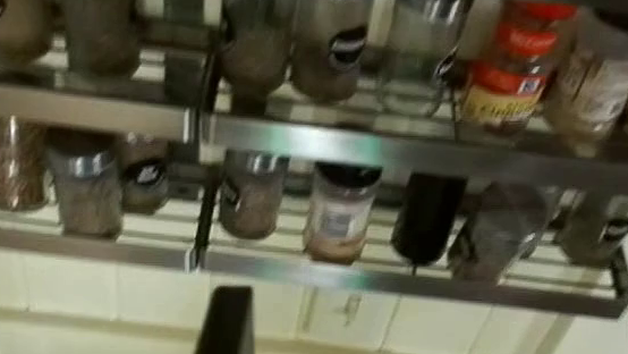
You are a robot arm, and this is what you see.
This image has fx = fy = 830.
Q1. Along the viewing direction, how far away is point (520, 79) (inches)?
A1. About 18.7 inches

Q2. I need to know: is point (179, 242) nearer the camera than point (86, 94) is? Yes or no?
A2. No

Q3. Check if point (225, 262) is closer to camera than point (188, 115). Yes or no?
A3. No

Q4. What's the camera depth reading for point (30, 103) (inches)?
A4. About 18.5 inches

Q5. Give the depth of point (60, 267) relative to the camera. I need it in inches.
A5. About 28.0 inches

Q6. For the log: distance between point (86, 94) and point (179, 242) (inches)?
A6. About 5.6 inches

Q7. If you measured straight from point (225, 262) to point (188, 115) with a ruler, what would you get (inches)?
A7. About 5.6 inches

